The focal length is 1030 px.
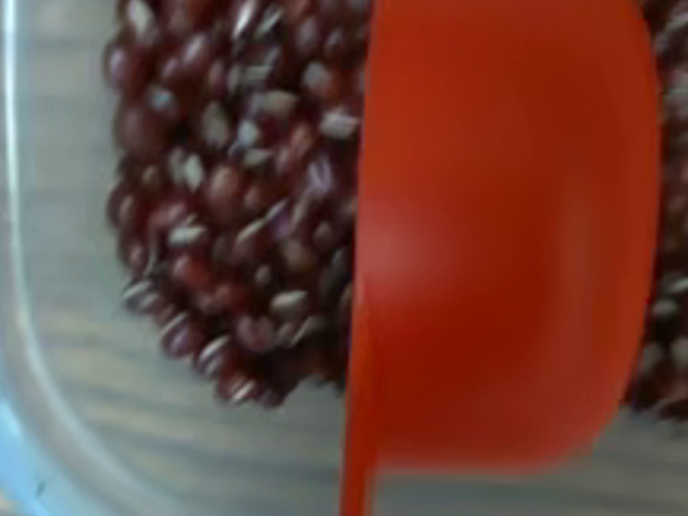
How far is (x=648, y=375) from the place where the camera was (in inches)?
6.10

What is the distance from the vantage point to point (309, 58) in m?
0.141

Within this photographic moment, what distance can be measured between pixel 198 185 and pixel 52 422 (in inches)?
2.92

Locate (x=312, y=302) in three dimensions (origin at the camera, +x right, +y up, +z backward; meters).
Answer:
(-0.004, -0.007, -0.149)

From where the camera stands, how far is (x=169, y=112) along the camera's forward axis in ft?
0.470

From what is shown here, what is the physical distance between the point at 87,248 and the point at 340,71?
2.74 inches

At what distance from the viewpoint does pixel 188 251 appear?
0.146 m

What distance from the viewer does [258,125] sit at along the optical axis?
14.4 centimetres

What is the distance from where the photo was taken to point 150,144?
0.144m

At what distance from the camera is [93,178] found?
18.5 cm

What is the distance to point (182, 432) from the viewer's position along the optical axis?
195 millimetres

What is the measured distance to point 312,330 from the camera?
15.0 centimetres

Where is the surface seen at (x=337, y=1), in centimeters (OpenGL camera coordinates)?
(-0.1, 3.4, -14.0)

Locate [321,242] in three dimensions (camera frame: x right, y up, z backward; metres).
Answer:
(-0.003, 0.002, -0.146)
